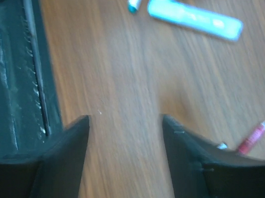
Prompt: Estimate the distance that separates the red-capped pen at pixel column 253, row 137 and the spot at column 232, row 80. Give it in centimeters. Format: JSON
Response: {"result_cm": 7.3}

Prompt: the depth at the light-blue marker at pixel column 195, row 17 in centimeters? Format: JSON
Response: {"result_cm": 24.5}

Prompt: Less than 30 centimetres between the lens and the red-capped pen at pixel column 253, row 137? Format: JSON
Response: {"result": true}

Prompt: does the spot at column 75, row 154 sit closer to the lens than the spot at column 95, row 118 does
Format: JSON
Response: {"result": true}

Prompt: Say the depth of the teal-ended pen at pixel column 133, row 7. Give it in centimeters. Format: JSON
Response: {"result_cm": 27.5}

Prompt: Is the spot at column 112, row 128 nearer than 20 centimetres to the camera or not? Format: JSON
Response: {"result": false}

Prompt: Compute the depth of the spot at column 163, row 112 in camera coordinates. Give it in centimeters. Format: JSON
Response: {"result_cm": 27.2}

